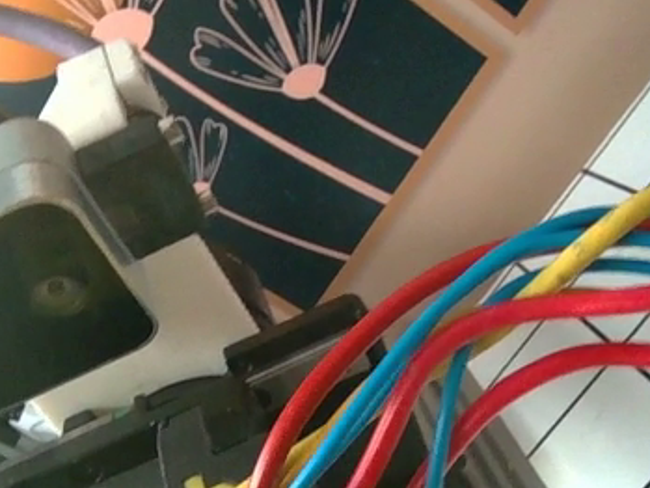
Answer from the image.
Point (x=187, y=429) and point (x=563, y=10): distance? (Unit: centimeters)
67.2
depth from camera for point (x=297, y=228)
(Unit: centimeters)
74.3
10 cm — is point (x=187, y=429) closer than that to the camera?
Nope
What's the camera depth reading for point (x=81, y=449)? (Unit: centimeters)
15.2
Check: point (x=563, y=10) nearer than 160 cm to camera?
Yep
